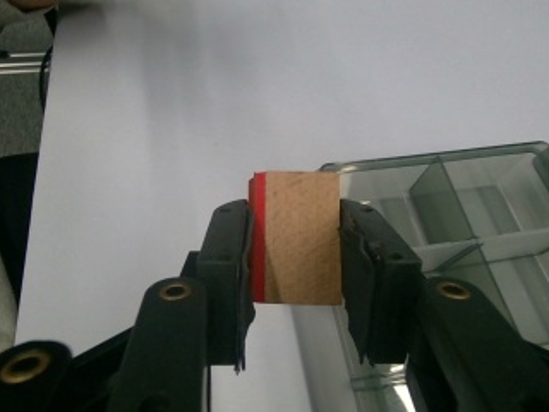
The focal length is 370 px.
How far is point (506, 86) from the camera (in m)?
0.276
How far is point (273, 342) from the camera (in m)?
0.182
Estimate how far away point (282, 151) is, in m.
0.234
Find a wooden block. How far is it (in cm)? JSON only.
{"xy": [294, 196], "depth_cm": 8.4}
